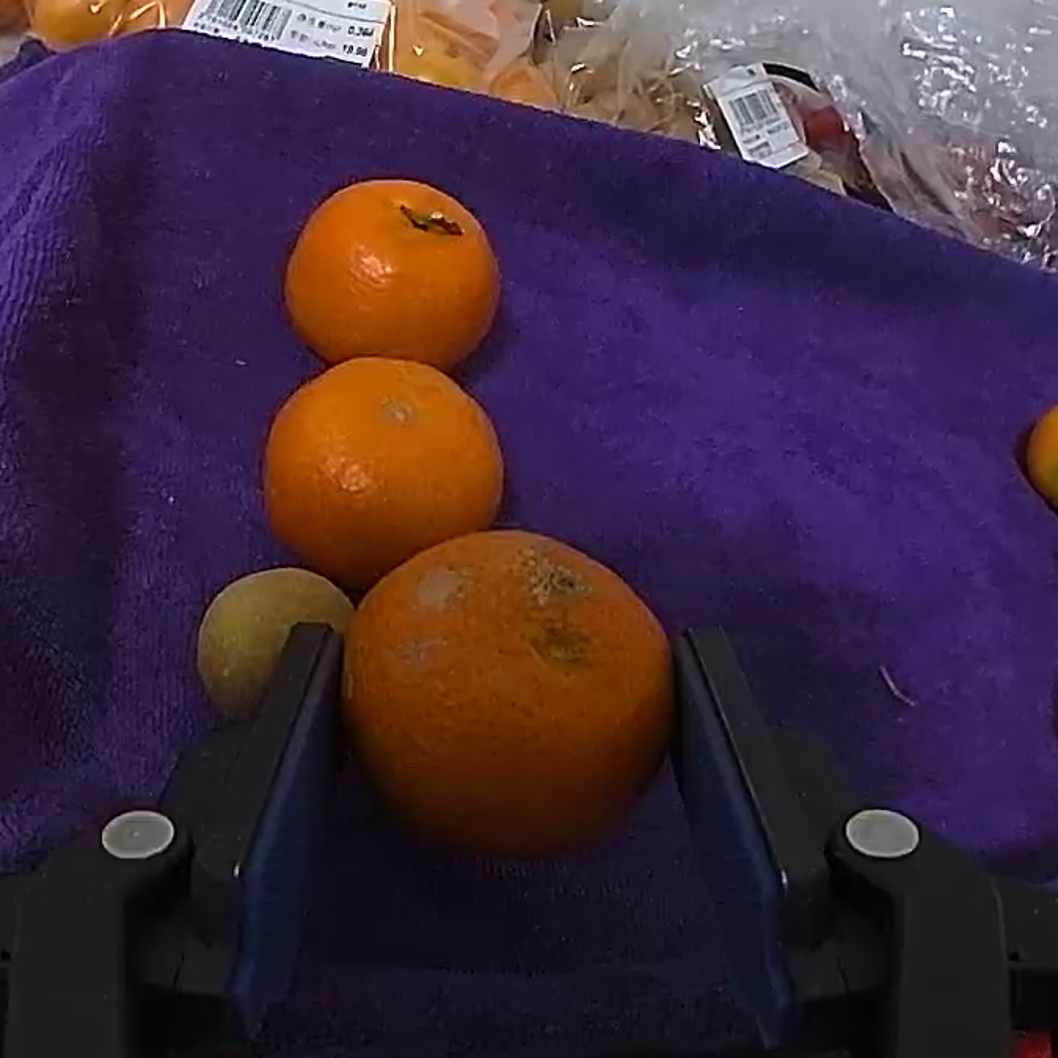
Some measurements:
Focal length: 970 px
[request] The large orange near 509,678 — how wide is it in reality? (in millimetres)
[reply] 38 mm
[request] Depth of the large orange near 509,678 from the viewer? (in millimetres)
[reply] 101 mm
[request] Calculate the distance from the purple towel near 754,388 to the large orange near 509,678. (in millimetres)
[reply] 161 mm
